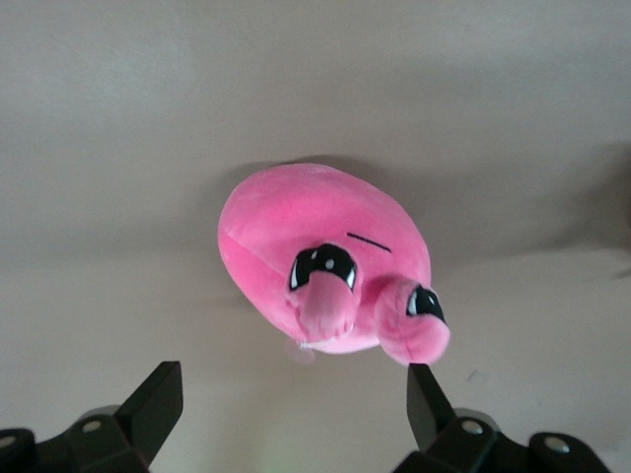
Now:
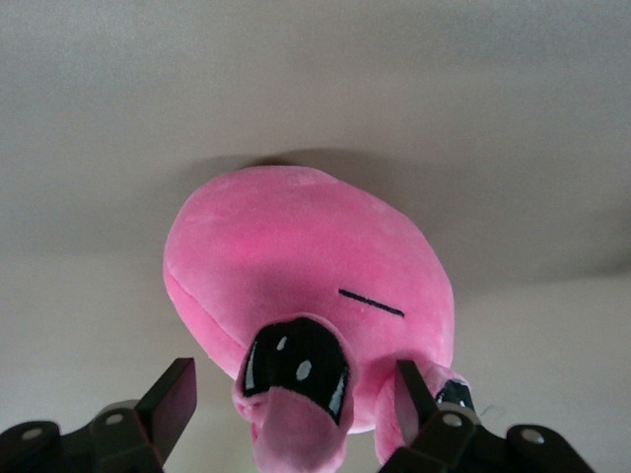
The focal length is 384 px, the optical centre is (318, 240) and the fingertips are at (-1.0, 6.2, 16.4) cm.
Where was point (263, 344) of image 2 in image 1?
[302, 257]
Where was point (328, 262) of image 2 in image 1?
[339, 216]
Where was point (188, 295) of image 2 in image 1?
[242, 247]
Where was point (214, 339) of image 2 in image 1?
[261, 276]
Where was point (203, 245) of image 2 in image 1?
[253, 212]
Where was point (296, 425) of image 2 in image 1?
[328, 288]
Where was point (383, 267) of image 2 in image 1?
[375, 220]
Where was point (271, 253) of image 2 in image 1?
[301, 212]
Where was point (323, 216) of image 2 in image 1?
[334, 189]
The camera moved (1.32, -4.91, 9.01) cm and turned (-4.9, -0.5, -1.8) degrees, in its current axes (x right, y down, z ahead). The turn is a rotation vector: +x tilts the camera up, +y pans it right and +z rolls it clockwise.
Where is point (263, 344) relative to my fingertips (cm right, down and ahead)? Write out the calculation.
Same point in image 1: (302, 257)
Lens distortion: small
With the camera's turn undone = (302, 257) rotated by (4.9, 0.5, 1.8) degrees = (305, 224)
Shift in y = 224 - 344 = -120 px
Pixels from centre = 224 - 240 = -16 px
Depth = (focal length · move down - pixels from centre · move ahead) / shift = (384 · (-4.91) - (-16) · 9.01) / (-120) = (-1885.44 - (-144.16)) / (-120) = -1741.28 / (-120) = 14.5 cm
Right of the camera = (x - centre x) · depth / focal length = (263 - 318) · 14.5 / 384 = -2.1 cm
Down from the camera = (y - centre y) · depth / focal length = (344 - 240) · 14.5 / 384 = 3.9 cm
From the fingertips = (right, down, depth) - fingertips = (-2.1, 3.9, 14.5) - (-1.0, 6.2, 16.4) = (-1.1, -2.3, -1.9) cm
If I closed now, would that point be between the fingertips? no
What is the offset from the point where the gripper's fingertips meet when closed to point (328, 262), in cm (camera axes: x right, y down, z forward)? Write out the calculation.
Same point in image 1: (339, 216)
Lens distortion: small
With the camera's turn undone = (339, 216) rotated by (4.9, 0.5, 1.8) degrees = (344, 183)
Shift in y = 183 - 262 = -79 px
Pixels from centre = 183 - 240 = -57 px
Depth = (focal length · move down - pixels from centre · move ahead) / shift = (384 · (-4.91) - (-57) · 9.01) / (-79) = (-1885.44 - (-513.57)) / (-79) = -1371.87 / (-79) = 17.4 cm
Right of the camera = (x - centre x) · depth / focal length = (328 - 318) · 17.4 / 384 = 0.5 cm
Down from the camera = (y - centre y) · depth / focal length = (262 - 240) · 17.4 / 384 = 1.0 cm
From the fingertips = (right, down, depth) - fingertips = (0.5, 1.0, 17.4) - (-1.0, 6.2, 16.4) = (1.5, -5.2, 1.0) cm
If I closed now, would that point be between the fingertips? no
